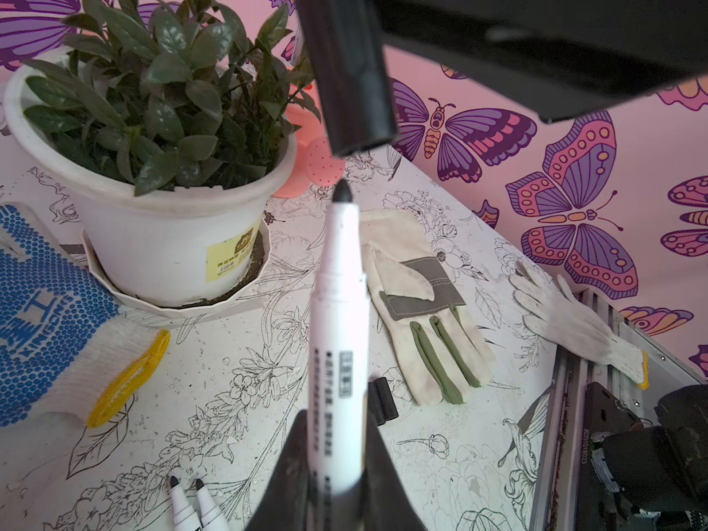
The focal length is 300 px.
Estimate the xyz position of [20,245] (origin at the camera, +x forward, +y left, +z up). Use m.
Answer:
(0.226, 0.277, 0.015)

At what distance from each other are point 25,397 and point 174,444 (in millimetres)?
100

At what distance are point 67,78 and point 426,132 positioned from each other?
1.828 ft

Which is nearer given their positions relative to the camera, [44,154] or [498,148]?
[44,154]

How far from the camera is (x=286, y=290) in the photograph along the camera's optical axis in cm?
31.6

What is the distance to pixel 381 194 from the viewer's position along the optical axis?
0.492m

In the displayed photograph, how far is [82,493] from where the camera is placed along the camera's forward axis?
17.5cm

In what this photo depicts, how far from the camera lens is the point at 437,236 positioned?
0.487 metres

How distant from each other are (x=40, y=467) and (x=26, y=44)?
439mm

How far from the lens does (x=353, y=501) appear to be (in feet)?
0.219

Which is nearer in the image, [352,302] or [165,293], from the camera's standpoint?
[352,302]

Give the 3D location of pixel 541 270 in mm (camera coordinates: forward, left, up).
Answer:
(550, -327, -7)

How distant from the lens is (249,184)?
0.177 metres

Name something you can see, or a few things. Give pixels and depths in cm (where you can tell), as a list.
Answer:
- white pen [339, 322]: 6.3 cm
- white glove [578, 317]: 50.1 cm
- pink watering can [316, 156]
- black pen cap [355, 92]: 5.1 cm

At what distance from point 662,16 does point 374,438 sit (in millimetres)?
96

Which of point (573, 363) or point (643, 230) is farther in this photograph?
point (643, 230)

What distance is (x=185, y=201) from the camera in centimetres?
15.3

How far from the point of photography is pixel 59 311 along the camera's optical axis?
20.8 cm
